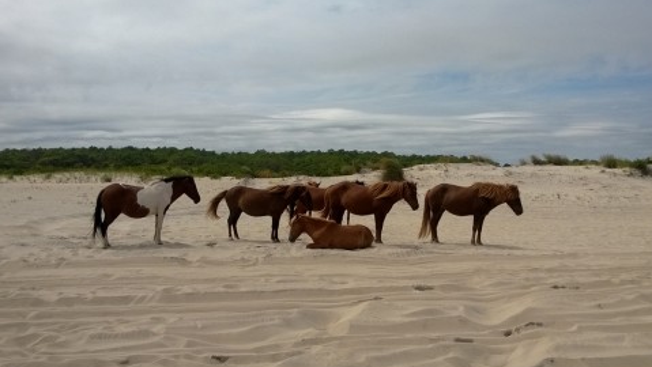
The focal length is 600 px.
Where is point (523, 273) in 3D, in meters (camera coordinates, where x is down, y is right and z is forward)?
(1.30, 2.83, 8.56)

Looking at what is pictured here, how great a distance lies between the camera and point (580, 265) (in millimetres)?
9254

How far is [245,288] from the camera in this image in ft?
23.8

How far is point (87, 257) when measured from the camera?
952 centimetres

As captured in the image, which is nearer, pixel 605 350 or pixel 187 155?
pixel 605 350

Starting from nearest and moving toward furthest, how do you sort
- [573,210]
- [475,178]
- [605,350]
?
[605,350]
[573,210]
[475,178]

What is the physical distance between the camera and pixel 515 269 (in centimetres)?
891

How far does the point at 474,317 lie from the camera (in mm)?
6158

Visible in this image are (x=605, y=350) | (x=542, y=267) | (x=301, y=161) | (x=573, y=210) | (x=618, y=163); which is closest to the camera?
(x=605, y=350)

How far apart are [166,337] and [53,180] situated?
30.3 meters

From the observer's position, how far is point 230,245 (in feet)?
38.0

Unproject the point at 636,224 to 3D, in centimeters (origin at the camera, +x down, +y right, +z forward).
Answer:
(114, 849, 1626)

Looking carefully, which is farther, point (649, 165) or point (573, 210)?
point (649, 165)

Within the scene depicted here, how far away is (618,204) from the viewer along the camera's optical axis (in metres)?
23.1

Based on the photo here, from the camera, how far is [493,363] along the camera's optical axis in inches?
192

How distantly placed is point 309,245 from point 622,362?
6797 millimetres

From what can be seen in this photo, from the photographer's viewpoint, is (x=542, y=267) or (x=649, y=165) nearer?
(x=542, y=267)

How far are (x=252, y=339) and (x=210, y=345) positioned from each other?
409 millimetres

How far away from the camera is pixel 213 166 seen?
4208 cm

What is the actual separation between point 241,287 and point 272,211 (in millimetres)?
5669

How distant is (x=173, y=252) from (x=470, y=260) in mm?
5070

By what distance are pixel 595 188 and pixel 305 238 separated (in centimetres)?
1852

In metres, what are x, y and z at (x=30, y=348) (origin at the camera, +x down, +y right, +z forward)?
(1.40, -2.49, 5.11)
